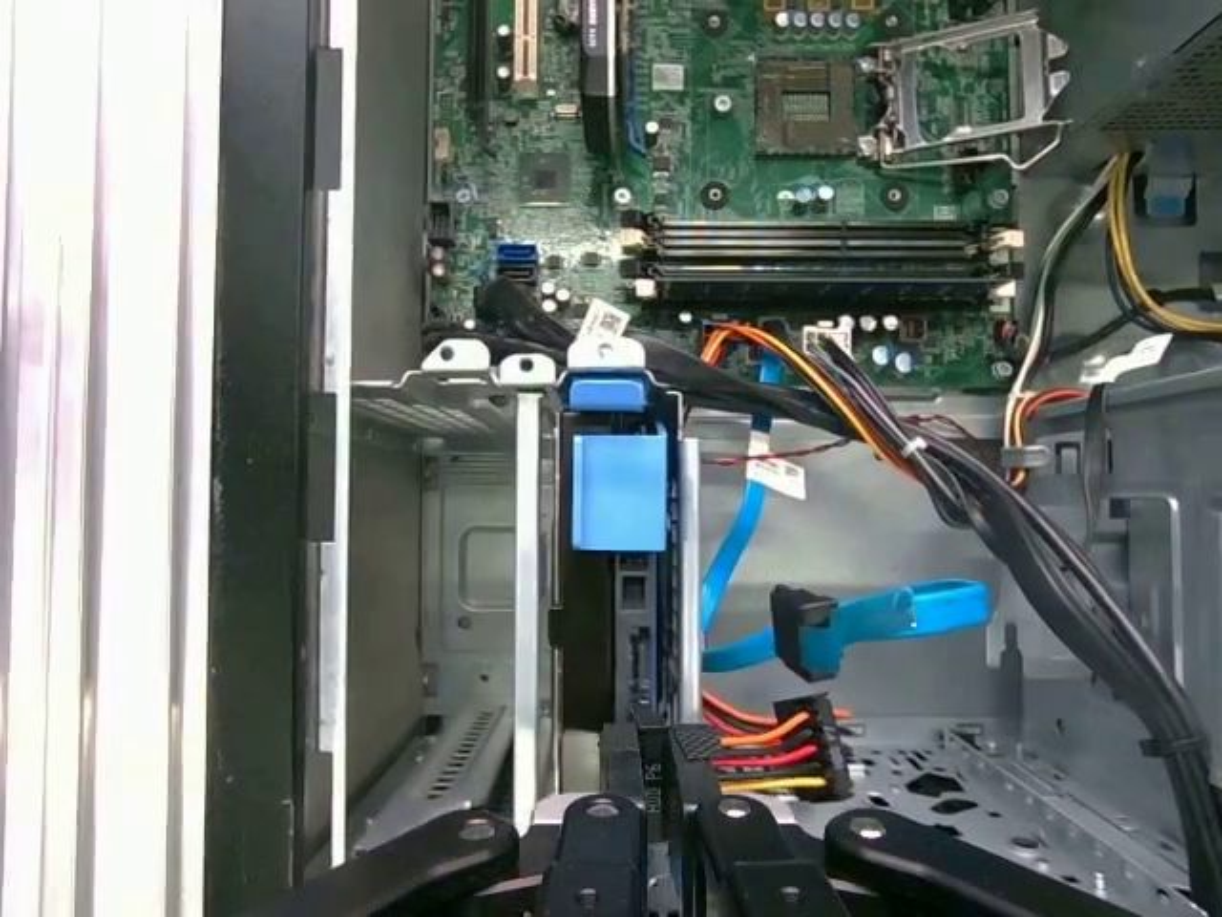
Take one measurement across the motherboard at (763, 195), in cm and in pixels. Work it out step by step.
Physical size: about 24.1 cm
Edges: (432, 195), (1011, 195)
Apparent size = 1011 - 432 = 579 px
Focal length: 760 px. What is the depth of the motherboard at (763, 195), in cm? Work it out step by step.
Distance from the camera = focal length * physical size / apparent size = 760 * 24.1 / 579 = 31.6 cm
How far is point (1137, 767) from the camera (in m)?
0.24
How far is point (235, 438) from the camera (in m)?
0.15
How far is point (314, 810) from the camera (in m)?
0.16
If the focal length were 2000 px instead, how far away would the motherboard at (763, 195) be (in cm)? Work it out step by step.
Distance from the camera = focal length * physical size / apparent size = 2000 * 24.1 / 579 = 83.2 cm
